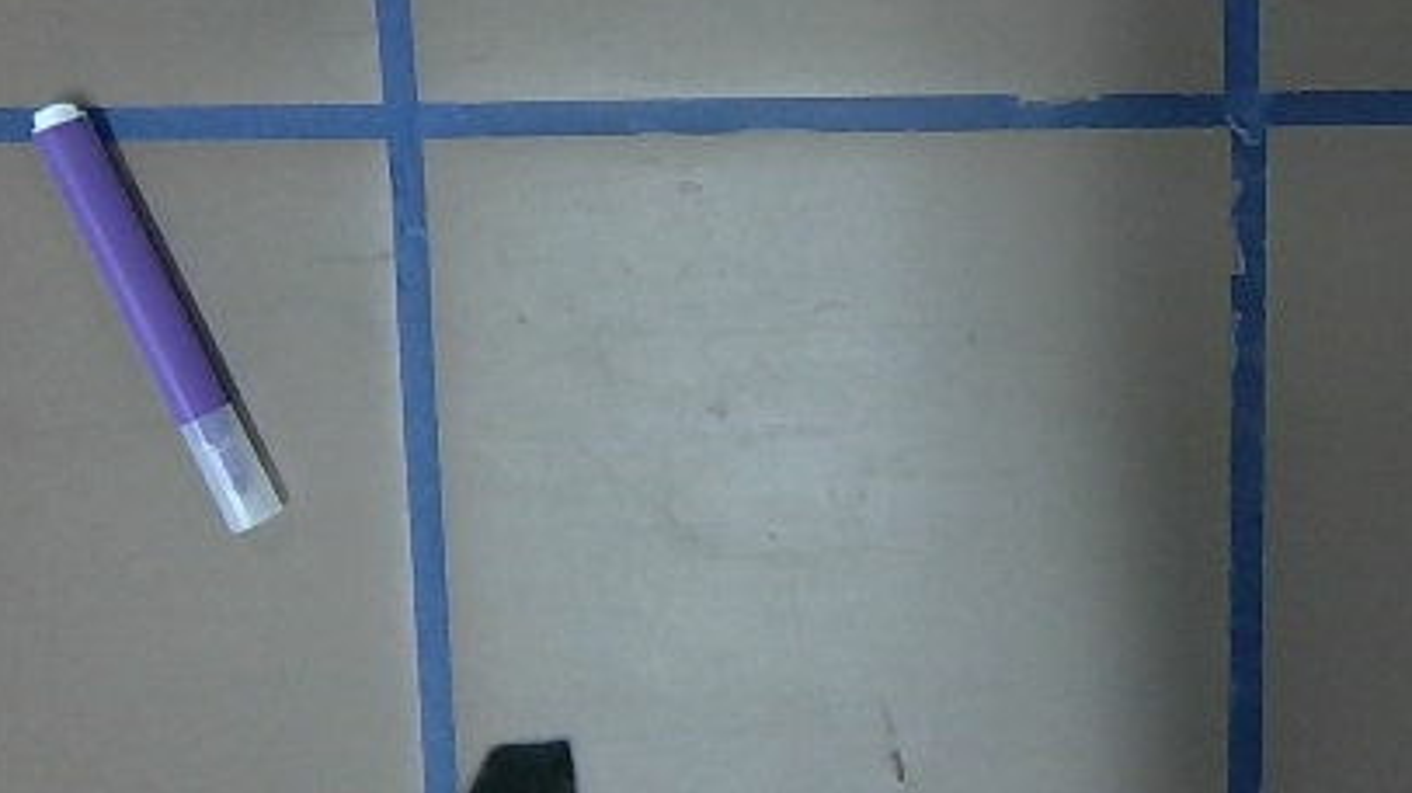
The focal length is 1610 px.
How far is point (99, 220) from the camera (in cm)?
46.4
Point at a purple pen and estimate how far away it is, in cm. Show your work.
Pixel: (78, 165)
Edges: (50, 104), (259, 520)
Span in the image = sqrt((259 - 50)^2 + (520 - 104)^2) = 466 px
Physical span ≈ 13.5 cm
Depth = focal length * physical span / span in the image = 1610 * 13.5 / 466 = 46.6 cm
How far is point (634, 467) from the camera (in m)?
0.475
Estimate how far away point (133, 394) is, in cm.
47.9
